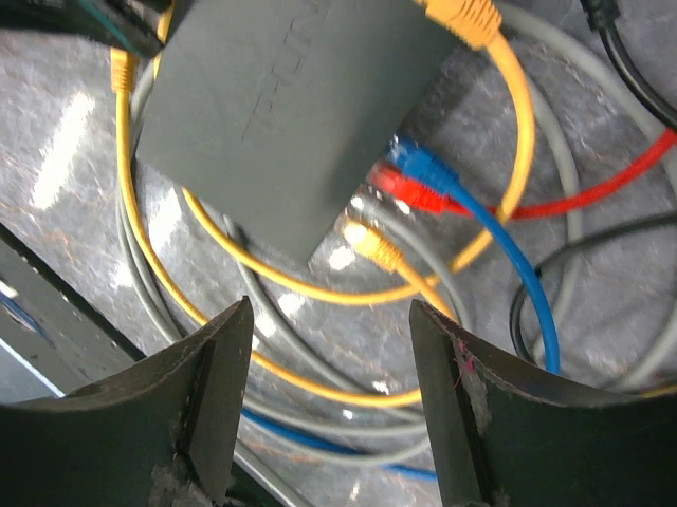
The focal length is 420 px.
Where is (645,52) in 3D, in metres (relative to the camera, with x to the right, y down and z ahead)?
(0.117, -0.077, 0.155)

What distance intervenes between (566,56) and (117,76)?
0.685 feet

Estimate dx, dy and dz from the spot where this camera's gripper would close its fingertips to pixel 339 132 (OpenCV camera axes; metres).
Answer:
(0.003, -0.070, 0.019)

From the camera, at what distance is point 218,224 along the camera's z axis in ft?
0.831

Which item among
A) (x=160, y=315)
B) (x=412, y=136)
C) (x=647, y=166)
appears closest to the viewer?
(x=647, y=166)

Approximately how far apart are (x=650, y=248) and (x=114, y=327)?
0.359 metres

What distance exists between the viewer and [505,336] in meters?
0.224

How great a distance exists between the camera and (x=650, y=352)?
0.202m

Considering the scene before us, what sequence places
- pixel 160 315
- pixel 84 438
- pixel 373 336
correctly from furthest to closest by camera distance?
pixel 160 315 > pixel 373 336 > pixel 84 438

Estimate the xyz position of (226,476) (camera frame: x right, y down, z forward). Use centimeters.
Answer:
(-3.0, 6.2, 11.4)

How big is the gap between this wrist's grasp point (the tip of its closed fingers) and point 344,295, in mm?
83

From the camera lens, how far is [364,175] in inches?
6.85

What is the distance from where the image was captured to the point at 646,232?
18.1 cm

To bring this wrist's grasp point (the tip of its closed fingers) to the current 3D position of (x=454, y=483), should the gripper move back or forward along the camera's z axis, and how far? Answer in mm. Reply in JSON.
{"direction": "back", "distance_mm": 52}

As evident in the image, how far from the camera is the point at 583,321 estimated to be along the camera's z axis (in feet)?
0.678

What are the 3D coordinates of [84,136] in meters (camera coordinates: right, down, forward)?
(-0.158, -0.074, 0.256)

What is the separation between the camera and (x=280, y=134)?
17.5cm

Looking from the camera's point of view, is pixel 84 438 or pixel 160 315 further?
pixel 160 315

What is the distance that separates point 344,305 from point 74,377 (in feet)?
0.942

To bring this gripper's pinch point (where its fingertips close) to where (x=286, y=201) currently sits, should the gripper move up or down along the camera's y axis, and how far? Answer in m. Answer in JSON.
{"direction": "up", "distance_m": 0.045}

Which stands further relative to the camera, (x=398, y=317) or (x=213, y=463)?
(x=398, y=317)

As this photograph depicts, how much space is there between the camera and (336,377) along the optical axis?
0.893 ft

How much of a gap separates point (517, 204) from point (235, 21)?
138 mm

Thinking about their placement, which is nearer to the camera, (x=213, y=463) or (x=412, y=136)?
(x=213, y=463)

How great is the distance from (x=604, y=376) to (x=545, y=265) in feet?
0.247

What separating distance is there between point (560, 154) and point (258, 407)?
0.250m

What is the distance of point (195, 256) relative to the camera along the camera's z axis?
0.887ft
